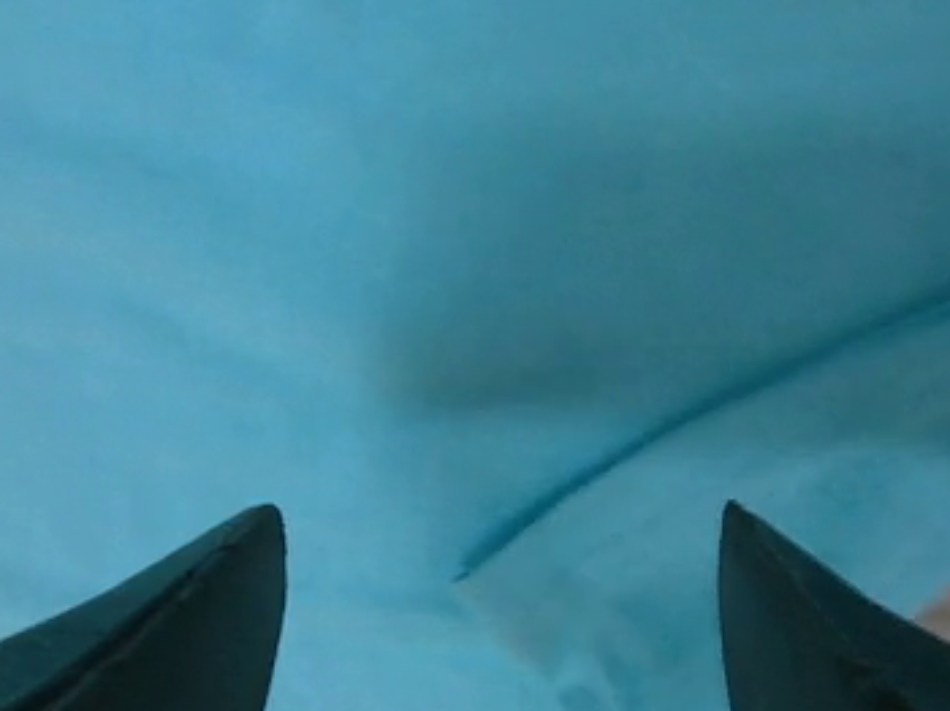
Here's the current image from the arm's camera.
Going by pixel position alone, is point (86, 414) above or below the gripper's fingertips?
above
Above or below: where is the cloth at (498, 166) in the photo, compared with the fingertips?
above
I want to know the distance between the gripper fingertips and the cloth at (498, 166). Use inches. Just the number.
2
